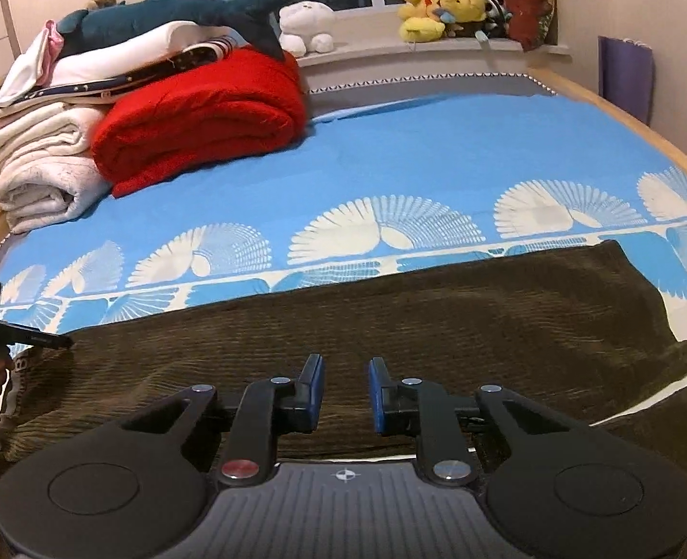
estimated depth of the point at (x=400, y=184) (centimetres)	62
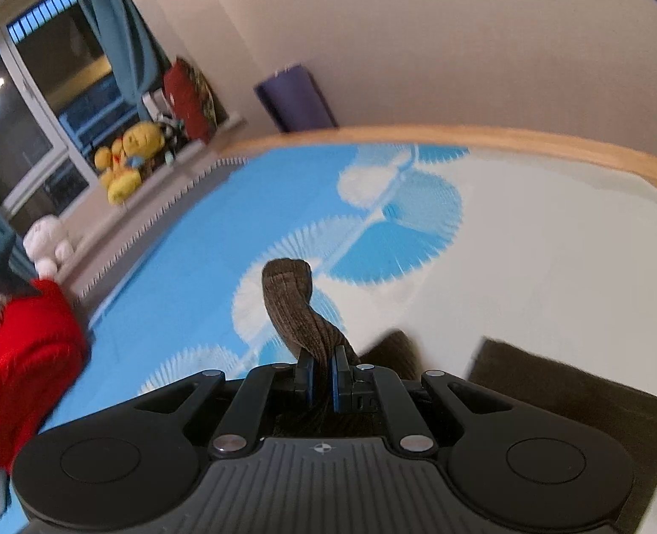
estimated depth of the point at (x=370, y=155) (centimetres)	67
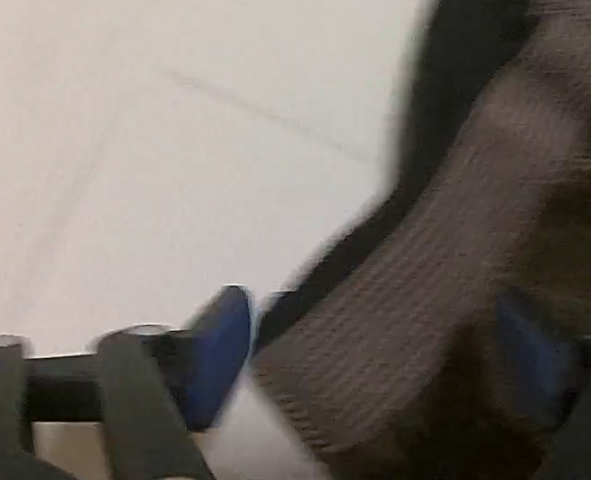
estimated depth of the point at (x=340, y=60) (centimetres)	24
